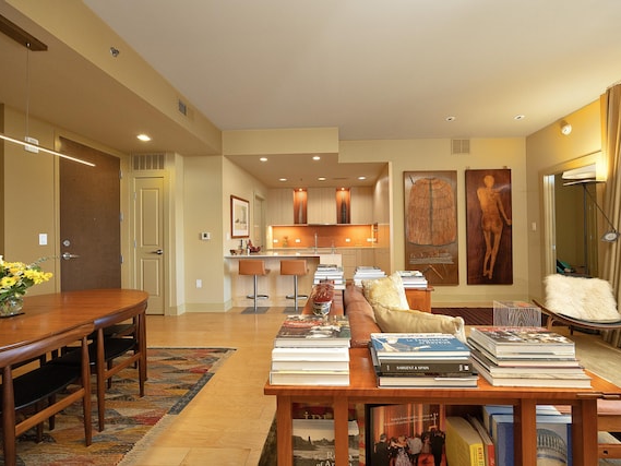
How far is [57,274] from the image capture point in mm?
4120

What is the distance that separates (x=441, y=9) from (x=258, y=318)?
4407 millimetres

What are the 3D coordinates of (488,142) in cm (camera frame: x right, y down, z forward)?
(330, -168, 620)

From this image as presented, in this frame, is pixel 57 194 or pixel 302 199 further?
pixel 302 199

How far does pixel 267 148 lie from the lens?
18.2 feet

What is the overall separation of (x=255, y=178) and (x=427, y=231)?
398 cm

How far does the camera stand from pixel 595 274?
5.53 metres

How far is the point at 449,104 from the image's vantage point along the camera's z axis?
4559 millimetres

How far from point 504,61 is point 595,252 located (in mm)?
4252

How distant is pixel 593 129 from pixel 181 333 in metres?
6.18

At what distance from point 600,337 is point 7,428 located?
5594 millimetres

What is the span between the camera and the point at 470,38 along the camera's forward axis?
9.97ft

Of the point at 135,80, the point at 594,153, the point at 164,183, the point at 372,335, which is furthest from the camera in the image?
the point at 164,183

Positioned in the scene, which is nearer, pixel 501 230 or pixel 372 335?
pixel 372 335

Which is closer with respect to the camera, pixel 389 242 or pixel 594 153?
pixel 594 153

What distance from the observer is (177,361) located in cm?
343

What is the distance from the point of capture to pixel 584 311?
374cm

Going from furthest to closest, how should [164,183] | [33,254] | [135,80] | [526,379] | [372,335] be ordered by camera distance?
1. [164,183]
2. [33,254]
3. [135,80]
4. [372,335]
5. [526,379]

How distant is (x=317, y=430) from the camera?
4.08ft

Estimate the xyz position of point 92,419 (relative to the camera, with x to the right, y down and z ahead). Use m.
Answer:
(-1.51, 1.29, 2.32)

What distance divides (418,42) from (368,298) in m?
2.40

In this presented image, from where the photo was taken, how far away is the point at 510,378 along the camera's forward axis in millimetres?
1136

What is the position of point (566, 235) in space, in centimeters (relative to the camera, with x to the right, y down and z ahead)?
(500, 4, 651)
